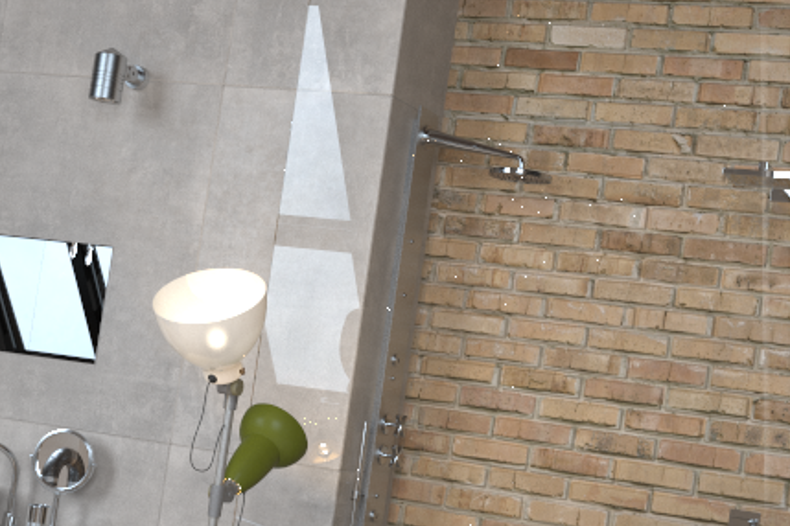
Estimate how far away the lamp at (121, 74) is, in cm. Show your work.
Endpoints: (91, 77), (147, 77)
Real span ≈ 17.8 cm
Apparent span = 147 − 91 = 56 px
Focal length ≈ 1630 px
Depth = focal length × real span ÷ apparent span = 1630 × 17.8 ÷ 56 = 518.1 cm
